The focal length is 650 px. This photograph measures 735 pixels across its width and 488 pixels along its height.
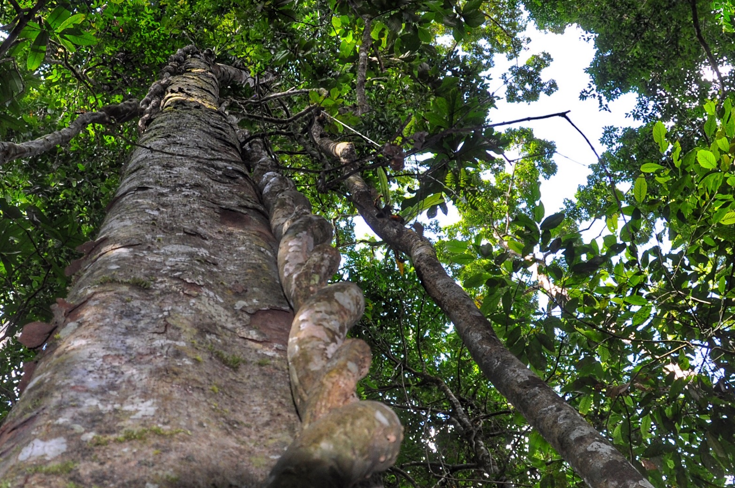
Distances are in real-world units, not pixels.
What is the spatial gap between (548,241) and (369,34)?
67.7 inches

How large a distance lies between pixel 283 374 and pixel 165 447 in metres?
0.40

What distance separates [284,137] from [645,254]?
2748 mm

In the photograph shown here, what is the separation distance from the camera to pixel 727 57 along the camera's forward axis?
395 inches

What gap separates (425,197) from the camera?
12.3 ft

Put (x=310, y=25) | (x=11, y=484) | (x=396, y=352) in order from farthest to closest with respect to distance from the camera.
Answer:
(x=310, y=25) > (x=396, y=352) > (x=11, y=484)

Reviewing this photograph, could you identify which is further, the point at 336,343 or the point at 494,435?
the point at 494,435

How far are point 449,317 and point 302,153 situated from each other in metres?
1.62

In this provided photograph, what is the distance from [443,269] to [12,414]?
2.09 meters

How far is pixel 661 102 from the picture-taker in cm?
1134

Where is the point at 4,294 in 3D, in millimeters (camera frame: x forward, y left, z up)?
(4123, 2458, -340)

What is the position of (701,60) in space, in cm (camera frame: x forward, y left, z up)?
(1054, -491, 274)

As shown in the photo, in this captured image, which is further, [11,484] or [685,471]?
[685,471]

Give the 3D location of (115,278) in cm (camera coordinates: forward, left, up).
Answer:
(153, 62, -8)

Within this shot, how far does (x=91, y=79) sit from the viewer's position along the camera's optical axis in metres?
5.00

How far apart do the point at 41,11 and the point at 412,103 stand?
3837 mm

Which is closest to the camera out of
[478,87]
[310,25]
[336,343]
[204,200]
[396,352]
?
[336,343]

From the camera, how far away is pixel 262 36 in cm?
614

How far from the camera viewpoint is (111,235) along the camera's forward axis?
5.99 feet

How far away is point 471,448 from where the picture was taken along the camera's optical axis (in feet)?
12.2

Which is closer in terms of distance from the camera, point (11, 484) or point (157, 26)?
point (11, 484)

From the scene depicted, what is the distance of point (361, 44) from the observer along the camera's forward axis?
4319mm

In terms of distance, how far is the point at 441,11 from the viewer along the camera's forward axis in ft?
13.0
